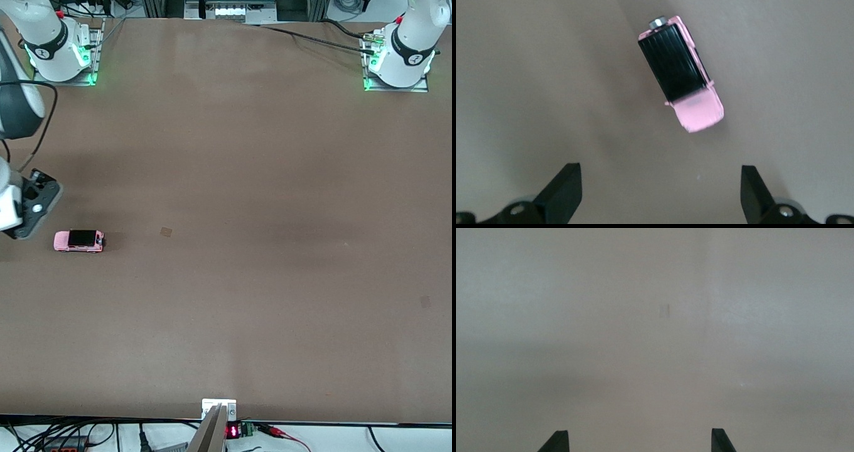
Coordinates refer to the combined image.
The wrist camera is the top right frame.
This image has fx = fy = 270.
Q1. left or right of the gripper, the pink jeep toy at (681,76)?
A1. right

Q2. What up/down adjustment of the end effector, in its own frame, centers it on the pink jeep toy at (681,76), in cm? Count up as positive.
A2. 4.5

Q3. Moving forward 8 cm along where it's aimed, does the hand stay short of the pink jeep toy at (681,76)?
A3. Yes.

